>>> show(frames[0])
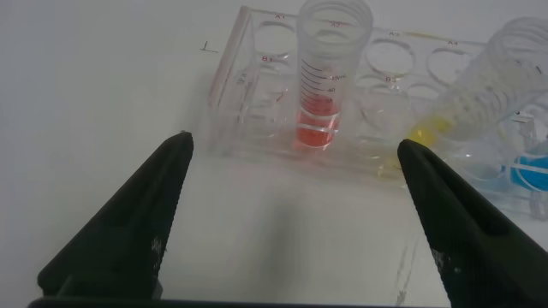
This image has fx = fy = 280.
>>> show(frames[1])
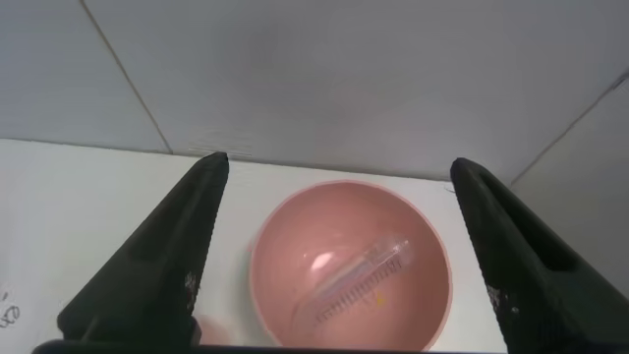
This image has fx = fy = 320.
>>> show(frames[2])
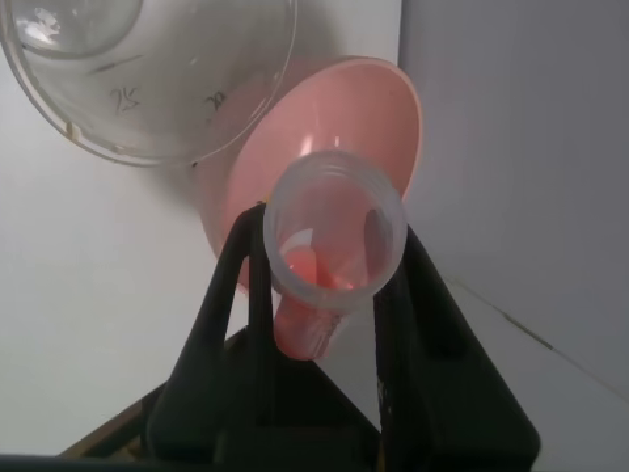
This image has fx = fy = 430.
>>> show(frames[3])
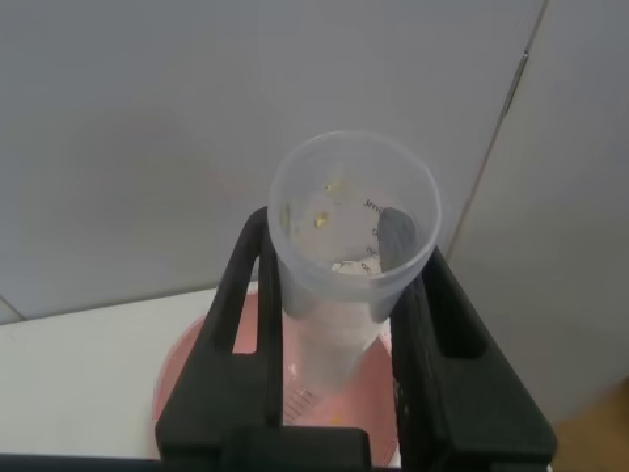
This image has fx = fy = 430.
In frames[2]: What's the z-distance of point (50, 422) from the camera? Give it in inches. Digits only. 11.5
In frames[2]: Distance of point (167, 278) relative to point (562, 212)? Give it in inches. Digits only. 10.8
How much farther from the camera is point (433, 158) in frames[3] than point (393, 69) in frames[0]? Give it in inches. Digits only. 3.0
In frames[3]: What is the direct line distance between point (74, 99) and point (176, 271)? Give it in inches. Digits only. 6.7
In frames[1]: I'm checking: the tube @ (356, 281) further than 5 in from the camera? yes
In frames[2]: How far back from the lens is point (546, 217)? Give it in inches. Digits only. 12.1
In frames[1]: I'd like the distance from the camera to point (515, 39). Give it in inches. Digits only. 8.7
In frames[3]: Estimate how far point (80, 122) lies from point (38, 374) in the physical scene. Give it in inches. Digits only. 8.6
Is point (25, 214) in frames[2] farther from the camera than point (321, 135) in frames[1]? no
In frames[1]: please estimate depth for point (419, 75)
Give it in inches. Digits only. 10.0
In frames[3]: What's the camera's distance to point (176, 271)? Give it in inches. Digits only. 14.1
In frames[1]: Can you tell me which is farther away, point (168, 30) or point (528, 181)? point (528, 181)
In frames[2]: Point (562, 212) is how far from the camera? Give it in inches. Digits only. 11.7
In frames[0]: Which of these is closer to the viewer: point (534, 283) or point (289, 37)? point (534, 283)
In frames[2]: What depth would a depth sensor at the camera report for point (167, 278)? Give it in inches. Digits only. 11.6
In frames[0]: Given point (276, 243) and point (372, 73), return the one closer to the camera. point (276, 243)
